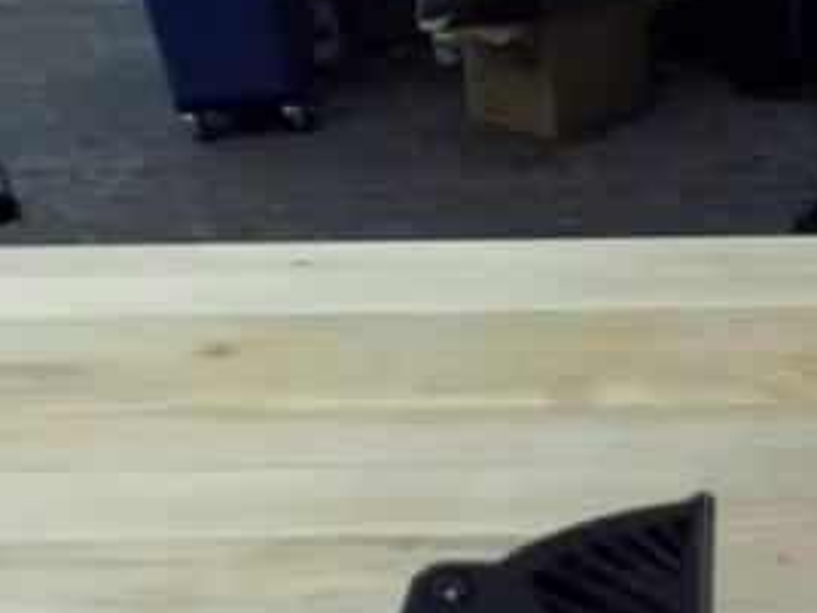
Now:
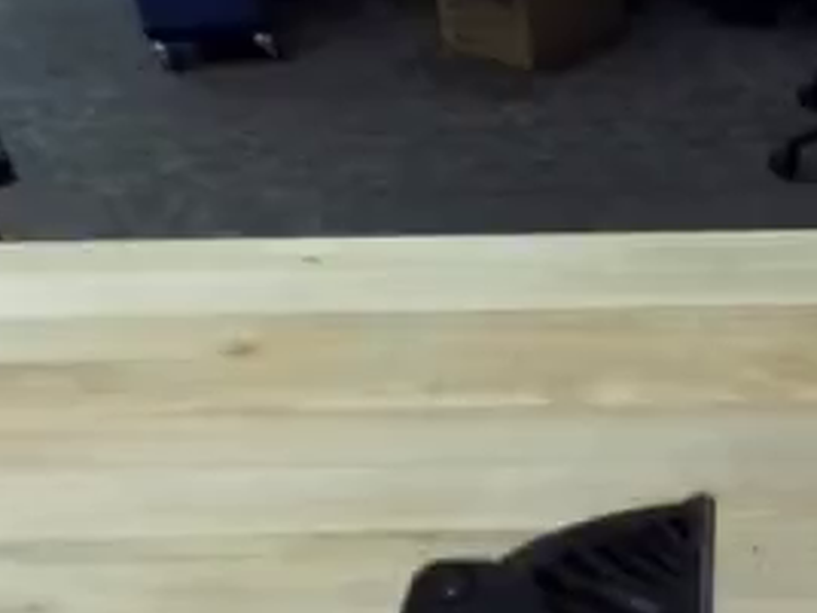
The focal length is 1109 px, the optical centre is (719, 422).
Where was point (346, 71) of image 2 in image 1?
[371, 141]
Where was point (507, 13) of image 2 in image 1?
[532, 84]
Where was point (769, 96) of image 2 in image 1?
[792, 164]
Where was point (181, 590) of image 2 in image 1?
[118, 600]
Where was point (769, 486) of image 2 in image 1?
[801, 492]
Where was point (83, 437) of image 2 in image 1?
[30, 438]
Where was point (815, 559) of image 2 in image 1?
out of view
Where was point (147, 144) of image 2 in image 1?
[172, 210]
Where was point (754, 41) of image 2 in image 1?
[777, 112]
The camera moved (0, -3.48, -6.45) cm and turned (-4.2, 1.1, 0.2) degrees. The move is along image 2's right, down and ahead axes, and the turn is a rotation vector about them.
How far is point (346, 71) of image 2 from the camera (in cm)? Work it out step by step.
In image 1: (371, 141)
Lens distortion: small
Without the rotation = (371, 141) rotated by (4.2, -1.1, -0.2) degrees = (338, 52)
Shift in y = 52 - 71 = -19 px
Pixels from centre = 52 - 422 = -370 px
Depth = (focal length * move down - pixels from centre * move ahead) / shift = (1109 * (-3.48) - (-370) * (-6.45)) / (-19) = (-3859.32 - 2386.5) / (-19) = -6245.82 / (-19) = 328.7 cm
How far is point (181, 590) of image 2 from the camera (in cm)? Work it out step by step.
In image 1: (118, 600)
Lens distortion: small
Without the rotation = (118, 600) rotated by (4.2, -1.1, -0.2) degrees = (96, 521)
Shift in x = 96 - 181 = -85 px
Pixels from centre = 96 - 719 = -623 px
Depth = (focal length * move right - pixels from centre * move ahead) / shift = (1109 * 0 - (-623) * (-6.45)) / (-85) = (0 - 4018.35) / (-85) = -4018.35 / (-85) = 47.3 cm
